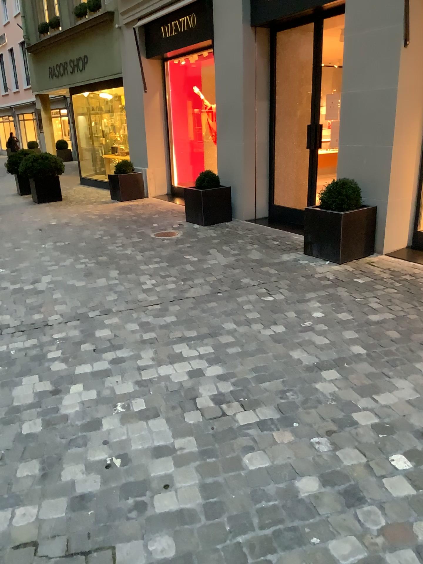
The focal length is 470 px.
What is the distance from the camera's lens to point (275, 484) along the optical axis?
1794 mm

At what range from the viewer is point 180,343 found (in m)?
3.03

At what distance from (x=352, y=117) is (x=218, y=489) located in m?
4.09

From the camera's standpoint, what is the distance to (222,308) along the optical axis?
142 inches

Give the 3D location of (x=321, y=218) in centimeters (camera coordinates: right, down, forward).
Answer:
(111, -58, 468)

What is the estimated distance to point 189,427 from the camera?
217cm

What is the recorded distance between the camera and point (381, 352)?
2.77 metres

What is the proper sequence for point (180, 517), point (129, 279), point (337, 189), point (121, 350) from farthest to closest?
point (337, 189)
point (129, 279)
point (121, 350)
point (180, 517)

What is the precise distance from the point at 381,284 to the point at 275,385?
188cm

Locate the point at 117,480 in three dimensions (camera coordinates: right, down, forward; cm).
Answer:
(-37, 81, 186)

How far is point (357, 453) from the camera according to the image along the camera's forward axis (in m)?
1.93

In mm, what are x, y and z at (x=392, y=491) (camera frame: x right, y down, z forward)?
(675, 802, 1736)

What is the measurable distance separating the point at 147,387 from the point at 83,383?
14.6 inches

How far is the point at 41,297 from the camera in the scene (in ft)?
13.2

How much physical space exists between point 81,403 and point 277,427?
1.01 m

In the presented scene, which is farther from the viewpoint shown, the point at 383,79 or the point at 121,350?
the point at 383,79

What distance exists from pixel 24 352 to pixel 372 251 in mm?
3478

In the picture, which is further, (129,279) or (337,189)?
(337,189)

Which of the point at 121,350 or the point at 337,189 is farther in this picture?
the point at 337,189

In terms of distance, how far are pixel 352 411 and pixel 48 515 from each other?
1.39m

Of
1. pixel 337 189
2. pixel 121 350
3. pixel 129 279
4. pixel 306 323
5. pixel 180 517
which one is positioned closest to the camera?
pixel 180 517

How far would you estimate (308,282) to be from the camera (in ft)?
13.5

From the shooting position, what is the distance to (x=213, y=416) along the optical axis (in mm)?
2244
